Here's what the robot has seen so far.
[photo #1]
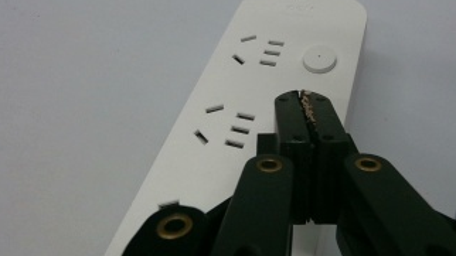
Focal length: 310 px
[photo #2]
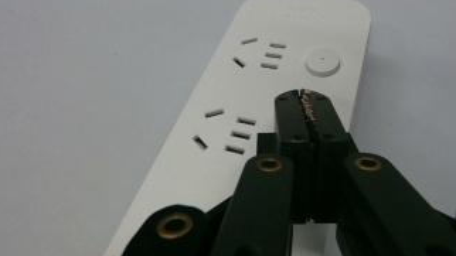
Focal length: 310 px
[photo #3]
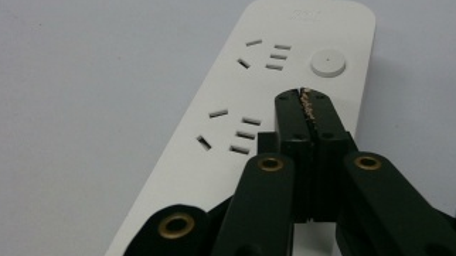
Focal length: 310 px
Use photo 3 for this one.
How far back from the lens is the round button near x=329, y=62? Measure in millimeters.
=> 128 mm.
